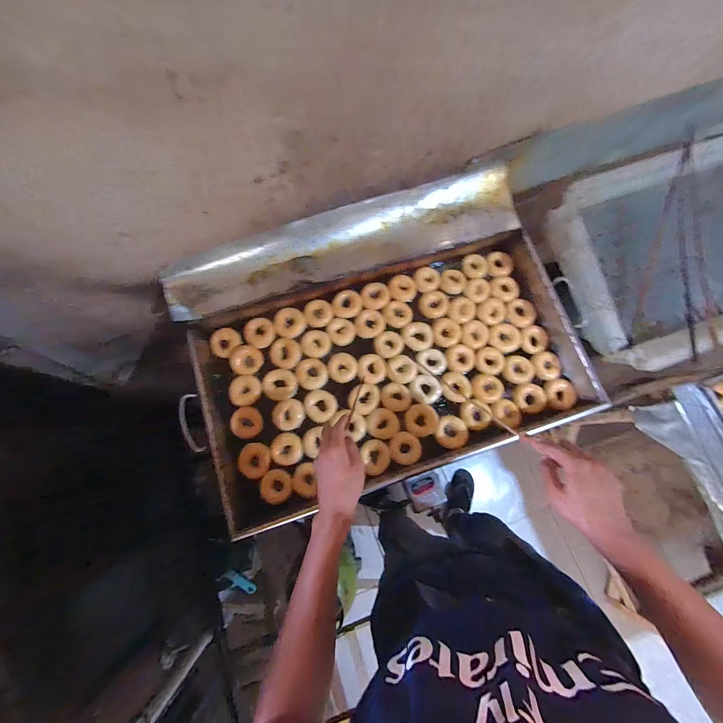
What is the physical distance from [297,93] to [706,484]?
1279 mm

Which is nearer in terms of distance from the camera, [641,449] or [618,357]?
[618,357]

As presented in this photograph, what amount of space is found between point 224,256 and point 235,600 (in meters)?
1.14

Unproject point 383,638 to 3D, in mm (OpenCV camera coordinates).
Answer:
(33, 424, 469)

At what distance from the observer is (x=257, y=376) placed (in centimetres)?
72.6

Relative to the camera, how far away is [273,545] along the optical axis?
1.21 metres

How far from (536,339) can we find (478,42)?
0.59 m

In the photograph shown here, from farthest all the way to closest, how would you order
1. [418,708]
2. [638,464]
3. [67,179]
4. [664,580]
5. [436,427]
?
1. [638,464]
2. [436,427]
3. [67,179]
4. [664,580]
5. [418,708]

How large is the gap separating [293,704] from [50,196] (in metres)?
0.75

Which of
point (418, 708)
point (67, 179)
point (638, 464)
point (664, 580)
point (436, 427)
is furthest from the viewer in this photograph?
point (638, 464)

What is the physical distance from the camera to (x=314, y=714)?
0.37 metres

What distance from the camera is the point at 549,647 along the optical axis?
323mm

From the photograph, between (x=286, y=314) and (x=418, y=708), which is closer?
(x=418, y=708)

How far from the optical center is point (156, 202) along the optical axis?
0.50 metres

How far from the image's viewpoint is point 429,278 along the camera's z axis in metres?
0.80

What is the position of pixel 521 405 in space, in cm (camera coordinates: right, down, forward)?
(38.5, 10.7, 73.6)

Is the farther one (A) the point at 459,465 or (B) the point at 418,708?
(A) the point at 459,465

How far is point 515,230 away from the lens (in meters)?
0.76

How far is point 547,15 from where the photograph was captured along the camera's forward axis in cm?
45.1

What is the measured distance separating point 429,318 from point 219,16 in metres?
0.60

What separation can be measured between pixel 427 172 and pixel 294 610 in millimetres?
825

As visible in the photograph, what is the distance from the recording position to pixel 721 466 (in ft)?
2.49

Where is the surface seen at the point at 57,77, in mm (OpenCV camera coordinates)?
(-319, -298, 322)
